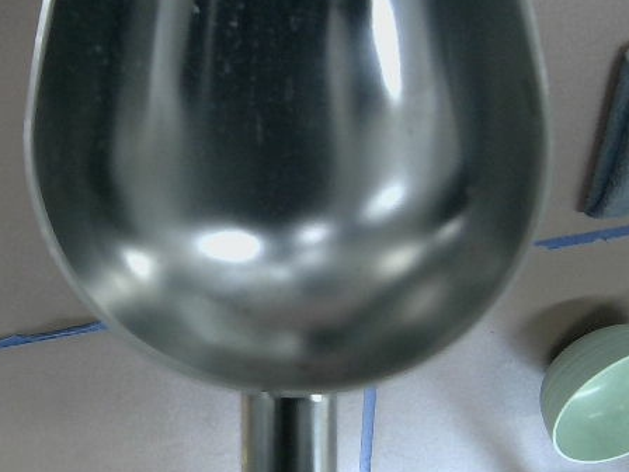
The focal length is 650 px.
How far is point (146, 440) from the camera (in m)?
0.52
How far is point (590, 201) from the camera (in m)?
0.45
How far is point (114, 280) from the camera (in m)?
0.13
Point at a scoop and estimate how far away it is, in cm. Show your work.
Position in the image: (285, 127)
Opposite edges: (55, 254), (518, 254)
Apparent span = 518 - 55 = 463 px
True span ~ 9.5 cm
Distance from the camera = focal length * true span / apparent span = 650 * 9.5 / 463 = 13.3 cm
